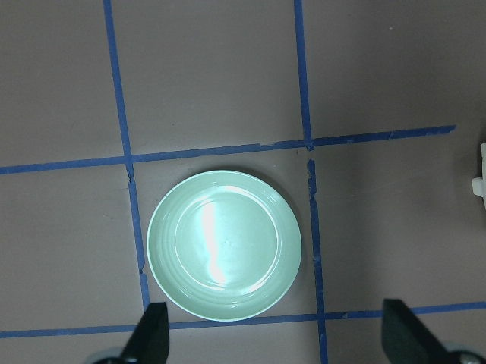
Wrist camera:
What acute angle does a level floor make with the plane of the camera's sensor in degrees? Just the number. 8
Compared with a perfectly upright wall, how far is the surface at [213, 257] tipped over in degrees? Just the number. 89
